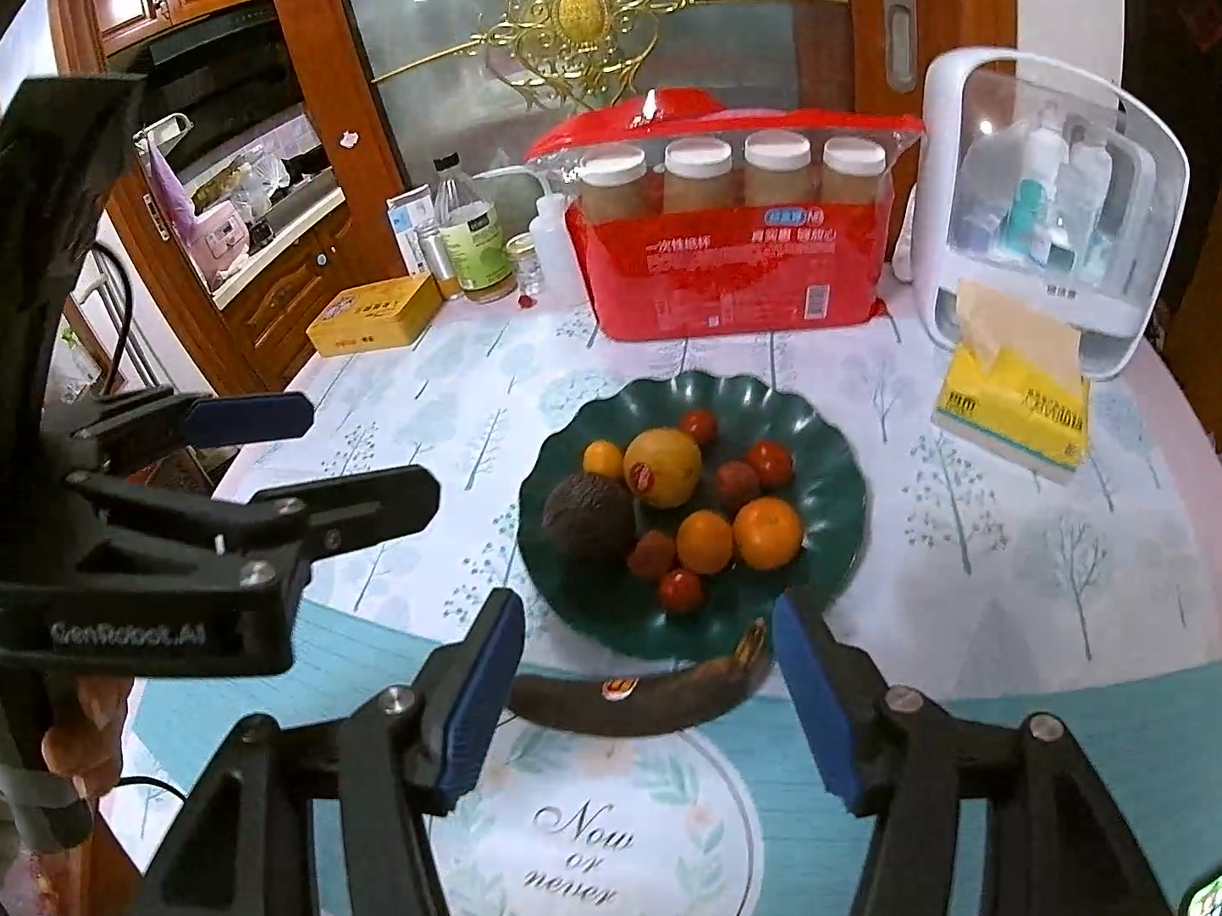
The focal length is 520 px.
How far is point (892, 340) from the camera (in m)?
0.459
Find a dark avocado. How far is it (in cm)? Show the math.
Position in the image: (587, 512)
Edge pixels: (543, 517), (633, 517)
Span in the image = 633 - 543 = 90 px
Real span ≈ 5.6 cm
Depth = focal length · real span / span in the image = 520 · 5.6 / 90 = 32.4 cm
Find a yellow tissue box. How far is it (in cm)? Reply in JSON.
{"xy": [1010, 409], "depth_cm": 32.3}
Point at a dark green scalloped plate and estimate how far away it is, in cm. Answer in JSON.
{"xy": [596, 599], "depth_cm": 32.3}
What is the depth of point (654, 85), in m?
0.479
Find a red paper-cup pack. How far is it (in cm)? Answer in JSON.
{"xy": [710, 217], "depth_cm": 38.1}
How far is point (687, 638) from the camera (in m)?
0.293
